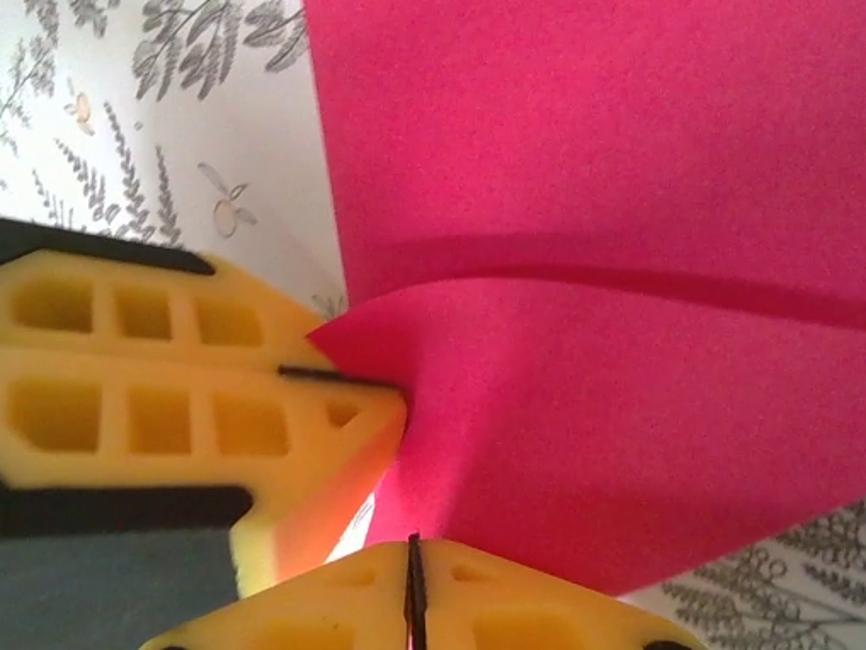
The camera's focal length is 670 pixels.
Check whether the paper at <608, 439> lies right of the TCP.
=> yes
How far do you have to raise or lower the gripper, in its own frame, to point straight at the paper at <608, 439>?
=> 2.2 cm up
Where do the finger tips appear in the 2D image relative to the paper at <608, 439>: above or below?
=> below
